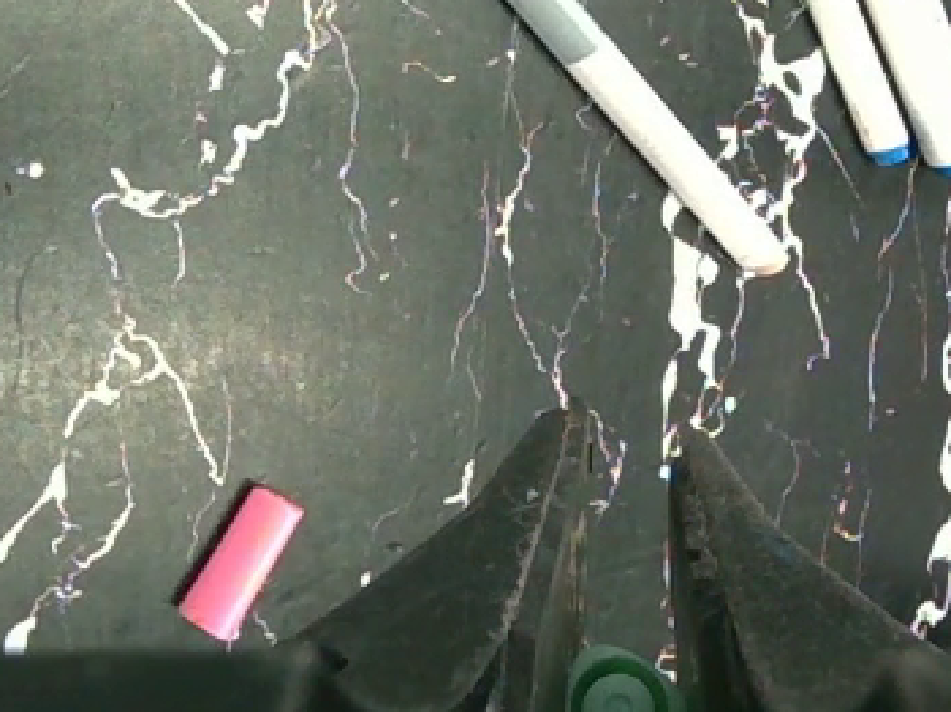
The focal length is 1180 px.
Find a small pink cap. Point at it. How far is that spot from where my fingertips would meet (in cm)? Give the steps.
Where the fingertips would meet: at (629, 448), depth ≈ 14.9 cm
Small pink cap: at (262, 525), depth ≈ 25.0 cm
Forward = object depth - fingertip depth = 25.0 - 14.9 = 10.1 cm
Right of the fingertips ≈ -7.9 cm
Down from the fingertips ≈ 2.9 cm
Total distance = √(forward² + right² + down²) = √(10.1² + (-7.9)² + 2.9²) = 13.1 cm
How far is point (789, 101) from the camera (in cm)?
33.7
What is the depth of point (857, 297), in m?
0.375
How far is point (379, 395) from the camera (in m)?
0.268
